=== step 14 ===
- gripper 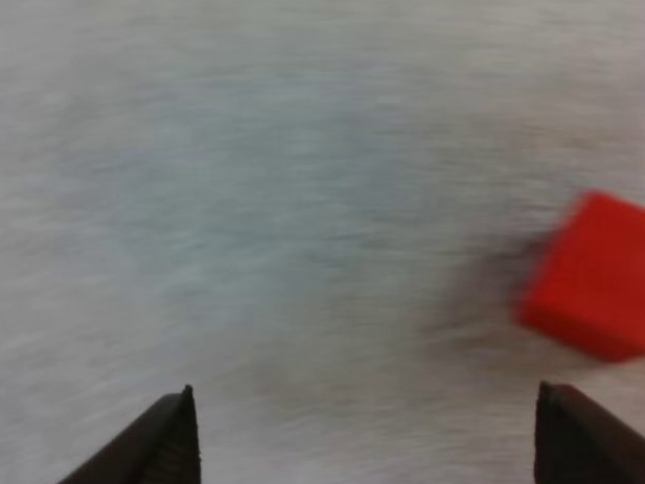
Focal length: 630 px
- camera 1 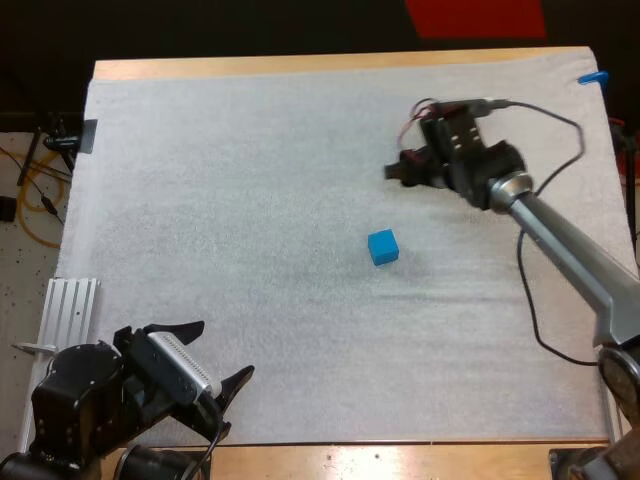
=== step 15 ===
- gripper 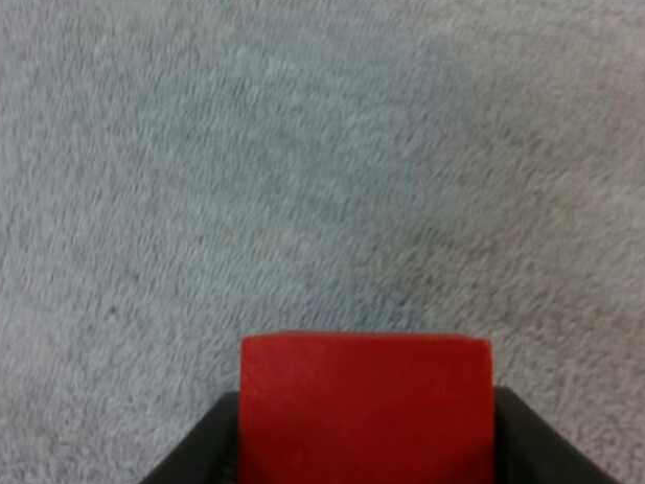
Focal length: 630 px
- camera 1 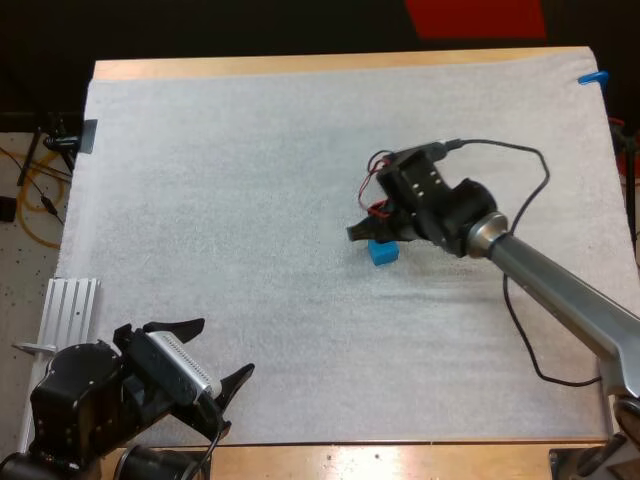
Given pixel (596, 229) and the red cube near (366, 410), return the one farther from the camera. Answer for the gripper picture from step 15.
Pixel (596, 229)
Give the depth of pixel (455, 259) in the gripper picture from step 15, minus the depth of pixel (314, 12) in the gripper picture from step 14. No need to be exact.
-0.04 metres
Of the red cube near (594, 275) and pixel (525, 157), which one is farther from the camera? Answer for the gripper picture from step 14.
Pixel (525, 157)
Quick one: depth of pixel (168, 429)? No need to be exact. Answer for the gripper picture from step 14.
About 0.09 metres
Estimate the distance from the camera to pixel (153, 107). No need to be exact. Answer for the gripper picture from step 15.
About 0.26 metres
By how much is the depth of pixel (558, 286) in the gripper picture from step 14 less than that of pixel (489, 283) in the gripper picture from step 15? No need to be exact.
0.04 metres
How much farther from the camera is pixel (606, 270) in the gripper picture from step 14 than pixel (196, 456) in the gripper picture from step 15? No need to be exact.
0.10 metres
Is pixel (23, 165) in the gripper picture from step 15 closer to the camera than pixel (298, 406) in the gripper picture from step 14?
No
